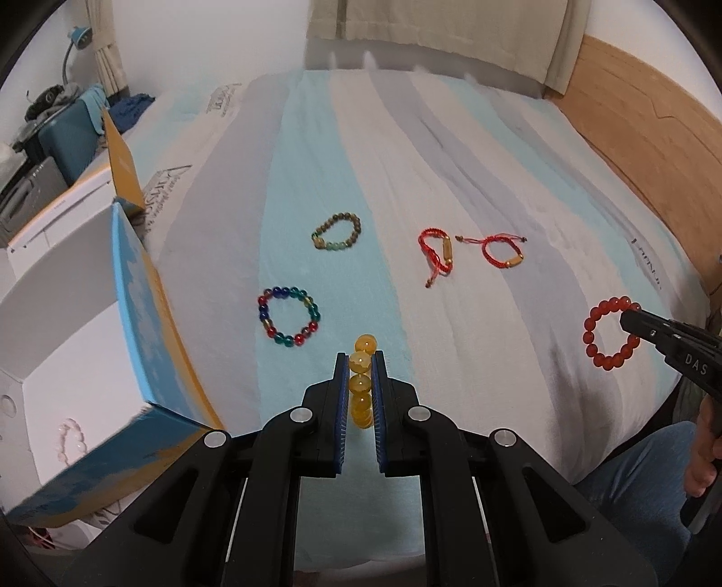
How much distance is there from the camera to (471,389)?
23.8 centimetres

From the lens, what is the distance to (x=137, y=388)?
10.4cm

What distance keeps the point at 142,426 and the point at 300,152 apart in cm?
50.2

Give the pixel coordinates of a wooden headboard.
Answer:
[640,149]

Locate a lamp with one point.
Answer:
(78, 40)

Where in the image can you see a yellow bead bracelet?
(362,388)

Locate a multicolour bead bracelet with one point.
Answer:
(289, 322)

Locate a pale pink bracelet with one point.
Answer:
(72,440)

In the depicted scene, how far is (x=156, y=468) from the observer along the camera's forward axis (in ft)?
0.472

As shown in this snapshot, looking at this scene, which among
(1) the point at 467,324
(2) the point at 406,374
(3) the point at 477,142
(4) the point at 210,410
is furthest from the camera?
(3) the point at 477,142

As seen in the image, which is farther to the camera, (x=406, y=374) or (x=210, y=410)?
(x=406, y=374)

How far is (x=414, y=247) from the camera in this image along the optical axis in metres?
0.328

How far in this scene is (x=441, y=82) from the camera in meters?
0.822

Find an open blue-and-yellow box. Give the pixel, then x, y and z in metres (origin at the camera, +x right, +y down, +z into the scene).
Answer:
[135, 316], at (-0.148, 0.013, 0.139)

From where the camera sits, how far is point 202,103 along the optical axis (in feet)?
2.144

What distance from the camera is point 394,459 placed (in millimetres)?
63

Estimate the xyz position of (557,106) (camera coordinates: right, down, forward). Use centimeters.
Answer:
(100.9, -96.7, 87.6)

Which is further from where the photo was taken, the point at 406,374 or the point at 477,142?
the point at 477,142

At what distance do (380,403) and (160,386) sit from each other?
126 mm

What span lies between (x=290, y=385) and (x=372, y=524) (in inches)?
5.59

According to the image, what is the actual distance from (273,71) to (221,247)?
1004 mm

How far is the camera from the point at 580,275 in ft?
1.102

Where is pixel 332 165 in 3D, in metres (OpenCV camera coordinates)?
(-0.046, -0.227, 0.440)
